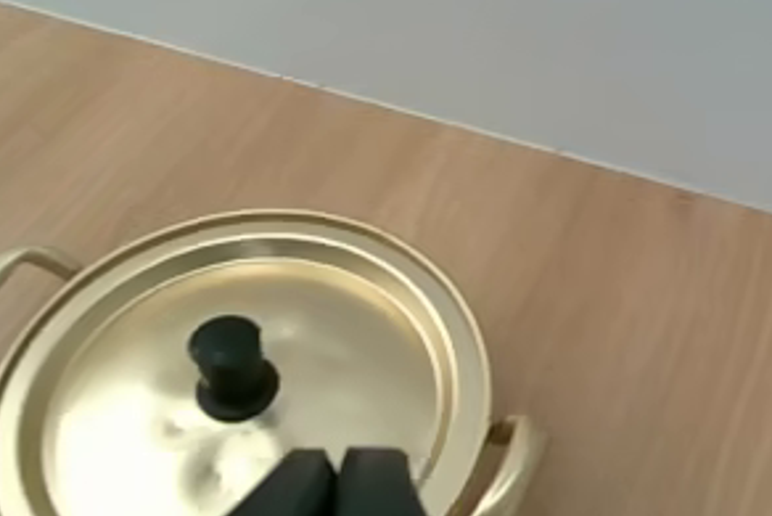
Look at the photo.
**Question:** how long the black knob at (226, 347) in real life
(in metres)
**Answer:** 0.035 m.

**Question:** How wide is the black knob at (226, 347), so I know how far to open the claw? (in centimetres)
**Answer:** 2.2 cm.

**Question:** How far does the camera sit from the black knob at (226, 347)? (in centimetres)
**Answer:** 32.8 cm.

